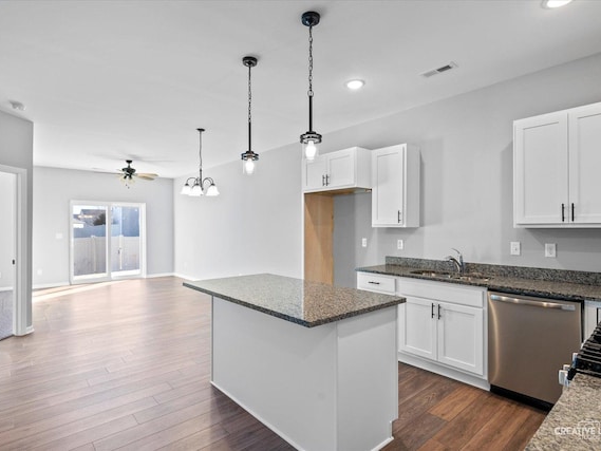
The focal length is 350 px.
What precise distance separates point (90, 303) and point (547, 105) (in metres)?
7.01

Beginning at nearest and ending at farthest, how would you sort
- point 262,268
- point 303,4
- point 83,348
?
point 303,4 → point 83,348 → point 262,268

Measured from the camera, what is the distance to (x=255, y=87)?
11.0ft

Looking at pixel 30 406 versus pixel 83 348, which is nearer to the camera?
pixel 30 406

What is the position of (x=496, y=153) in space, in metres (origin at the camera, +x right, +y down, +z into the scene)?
(1.84, -0.67, 3.29)

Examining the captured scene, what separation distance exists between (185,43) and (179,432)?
275 centimetres

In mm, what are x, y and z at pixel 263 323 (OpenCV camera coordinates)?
(-265, 700, 2484)

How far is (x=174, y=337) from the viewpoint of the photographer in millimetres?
4303

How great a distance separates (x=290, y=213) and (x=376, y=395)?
3698 millimetres

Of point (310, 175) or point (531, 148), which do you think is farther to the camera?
point (310, 175)

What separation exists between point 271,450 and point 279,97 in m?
3.09

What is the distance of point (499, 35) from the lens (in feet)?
8.10

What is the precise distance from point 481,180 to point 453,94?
0.91 meters

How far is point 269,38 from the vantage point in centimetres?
248

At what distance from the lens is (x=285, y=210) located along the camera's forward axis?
570 centimetres

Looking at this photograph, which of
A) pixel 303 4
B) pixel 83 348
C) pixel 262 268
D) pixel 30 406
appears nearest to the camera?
pixel 303 4

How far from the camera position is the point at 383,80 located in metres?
3.20

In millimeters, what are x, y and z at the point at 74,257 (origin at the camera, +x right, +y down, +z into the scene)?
(-5236, 734, 8020)

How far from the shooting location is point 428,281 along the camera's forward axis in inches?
126

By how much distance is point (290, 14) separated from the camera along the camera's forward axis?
2.20 m

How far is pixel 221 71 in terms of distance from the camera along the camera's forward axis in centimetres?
300

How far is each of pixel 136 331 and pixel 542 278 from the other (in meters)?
4.59

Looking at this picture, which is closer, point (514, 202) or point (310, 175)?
point (514, 202)
